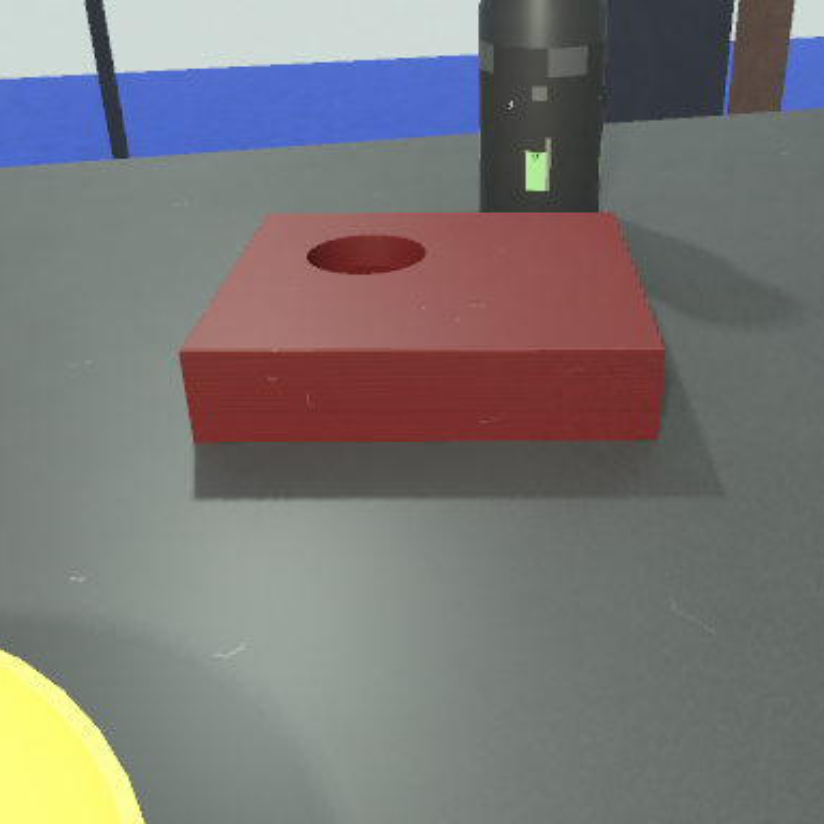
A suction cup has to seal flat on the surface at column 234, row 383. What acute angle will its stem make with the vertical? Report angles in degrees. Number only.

90

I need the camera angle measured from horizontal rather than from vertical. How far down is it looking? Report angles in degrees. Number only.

28

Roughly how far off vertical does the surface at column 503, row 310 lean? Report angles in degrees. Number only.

90

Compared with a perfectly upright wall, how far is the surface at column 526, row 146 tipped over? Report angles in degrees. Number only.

0

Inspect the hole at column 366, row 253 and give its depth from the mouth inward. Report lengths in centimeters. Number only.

0.9

